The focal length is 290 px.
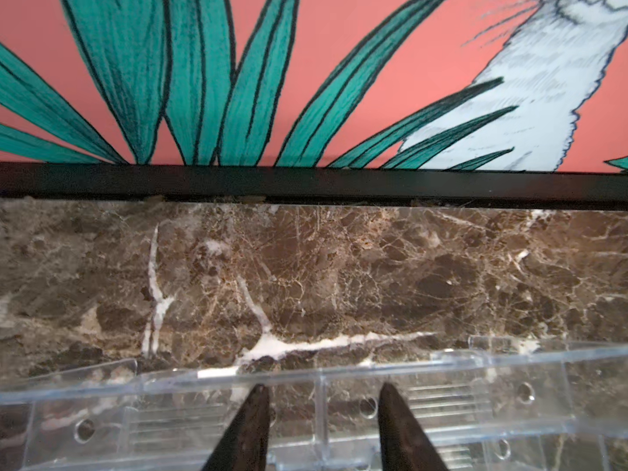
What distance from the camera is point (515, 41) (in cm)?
13.5

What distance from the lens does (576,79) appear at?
156mm

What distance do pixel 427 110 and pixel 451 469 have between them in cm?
19.3

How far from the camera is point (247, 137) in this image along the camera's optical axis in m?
0.197

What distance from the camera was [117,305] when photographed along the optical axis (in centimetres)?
17.9

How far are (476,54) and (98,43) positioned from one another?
0.578 feet

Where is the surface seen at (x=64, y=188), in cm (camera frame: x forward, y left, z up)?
(21.1, 17.5, 3.1)

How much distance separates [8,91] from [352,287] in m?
0.214

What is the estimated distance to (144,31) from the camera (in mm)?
128

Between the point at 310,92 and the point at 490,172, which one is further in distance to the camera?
the point at 490,172

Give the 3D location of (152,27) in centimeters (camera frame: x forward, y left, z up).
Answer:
(12.7, 7.0, 8.4)

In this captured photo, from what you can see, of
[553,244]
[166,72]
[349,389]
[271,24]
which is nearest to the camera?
[271,24]

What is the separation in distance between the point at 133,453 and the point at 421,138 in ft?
0.800

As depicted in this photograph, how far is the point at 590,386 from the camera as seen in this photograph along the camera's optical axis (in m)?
0.180

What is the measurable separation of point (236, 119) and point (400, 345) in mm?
163

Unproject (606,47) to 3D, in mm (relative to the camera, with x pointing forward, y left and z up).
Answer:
(139, -142, 85)

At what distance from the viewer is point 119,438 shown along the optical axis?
162 mm

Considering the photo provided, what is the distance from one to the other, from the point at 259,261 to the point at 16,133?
6.72 inches

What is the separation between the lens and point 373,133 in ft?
0.642

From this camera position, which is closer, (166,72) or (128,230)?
(166,72)

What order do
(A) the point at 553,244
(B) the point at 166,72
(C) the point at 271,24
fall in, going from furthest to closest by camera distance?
(A) the point at 553,244, (B) the point at 166,72, (C) the point at 271,24

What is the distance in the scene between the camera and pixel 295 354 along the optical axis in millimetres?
176

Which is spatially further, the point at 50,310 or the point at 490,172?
the point at 490,172
